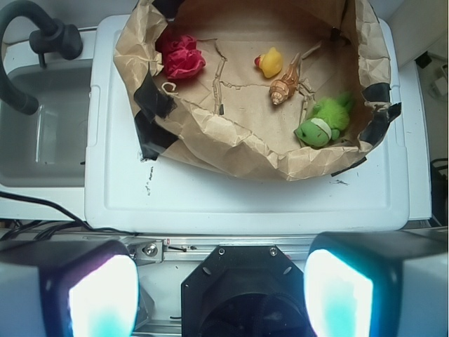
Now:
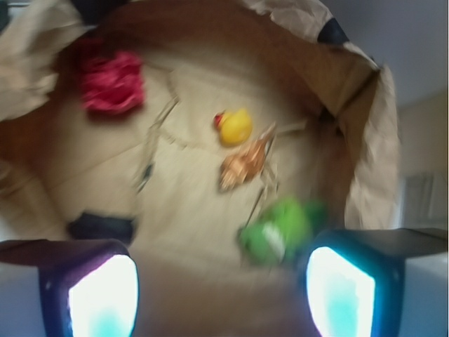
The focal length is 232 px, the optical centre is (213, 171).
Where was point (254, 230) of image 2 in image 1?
[305, 124]
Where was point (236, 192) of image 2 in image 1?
[284, 107]
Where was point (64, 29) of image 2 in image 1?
[158, 24]
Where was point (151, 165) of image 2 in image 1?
[222, 104]
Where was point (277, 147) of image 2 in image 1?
[305, 69]
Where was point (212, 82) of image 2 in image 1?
[245, 39]
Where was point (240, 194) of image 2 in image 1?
[288, 107]
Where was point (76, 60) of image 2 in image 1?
[160, 48]
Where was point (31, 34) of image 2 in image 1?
[146, 30]
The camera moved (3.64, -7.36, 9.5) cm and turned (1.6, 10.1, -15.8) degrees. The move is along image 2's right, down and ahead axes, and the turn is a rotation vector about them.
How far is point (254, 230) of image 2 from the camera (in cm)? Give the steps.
Match in image 1: (305, 124)
Lens distortion: small
With the camera's turn undone = (305, 124) rotated by (-1.6, -10.1, 15.8) degrees = (268, 153)
Shift in y = 153 - 230 = -77 px
Pixels from centre = 153 - 171 = -18 px
Depth = (focal length · move down - pixels from centre · move ahead) / shift = (232 · (-7.36) - (-18) · 9.5) / (-77) = (-1707.52 - (-171)) / (-77) = -1536.52 / (-77) = 20.0 cm
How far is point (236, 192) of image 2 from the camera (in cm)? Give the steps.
Match in image 1: (284, 107)
Lens distortion: small
With the camera's turn undone = (284, 107) rotated by (-1.6, -10.1, 15.8) degrees = (254, 132)
Shift in y = 132 - 192 = -60 px
Pixels from centre = 132 - 171 = -39 px
Depth = (focal length · move down - pixels from centre · move ahead) / shift = (232 · (-7.36) - (-39) · 9.5) / (-60) = (-1707.52 - (-370.5)) / (-60) = -1337.02 / (-60) = 22.3 cm
